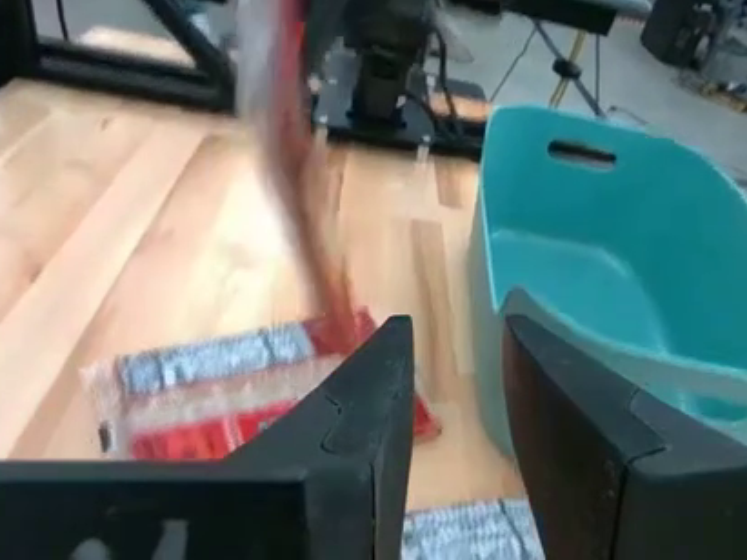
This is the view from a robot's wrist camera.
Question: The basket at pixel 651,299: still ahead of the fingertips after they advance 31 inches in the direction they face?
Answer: no

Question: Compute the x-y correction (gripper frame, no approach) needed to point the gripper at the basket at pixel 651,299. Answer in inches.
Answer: To line the gripper up with the basket at pixel 651,299 in its own frame, it should move 7.5 inches to the right and 6.4 inches down.

